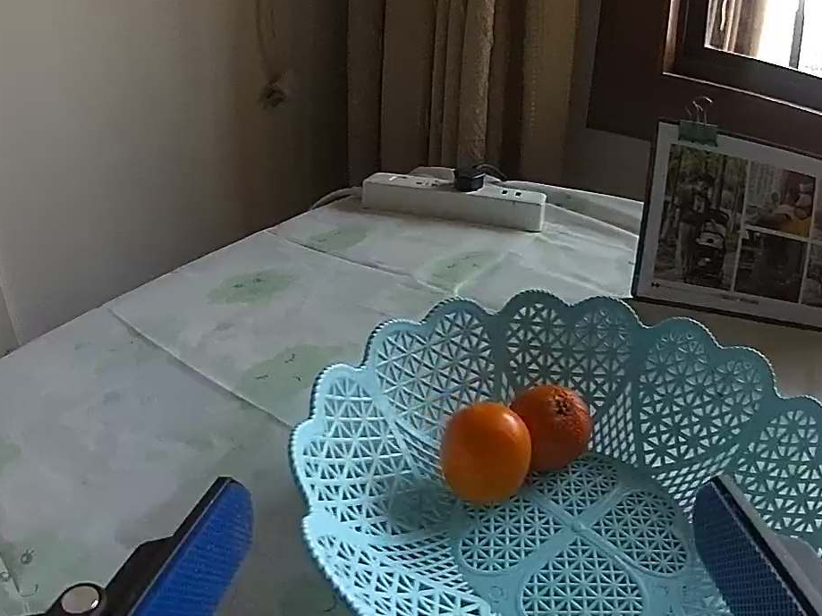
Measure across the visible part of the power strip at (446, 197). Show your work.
Physical span ≈ 18.9 cm
Edge pixels: (362, 186), (544, 211)
Span in pixels = √((544 - 362)² + (211 - 186)²) = 184 px
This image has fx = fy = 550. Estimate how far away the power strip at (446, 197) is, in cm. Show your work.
Distance = focal length · physical span / span in pixels = 550 · 18.9 / 184 = 56.5 cm
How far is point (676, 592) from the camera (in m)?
0.19
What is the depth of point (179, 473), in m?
0.22
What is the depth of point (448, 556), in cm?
20.4
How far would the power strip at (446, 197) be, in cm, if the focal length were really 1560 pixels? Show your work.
Distance = focal length · physical span / span in pixels = 1560 · 18.9 / 184 = 160.2 cm
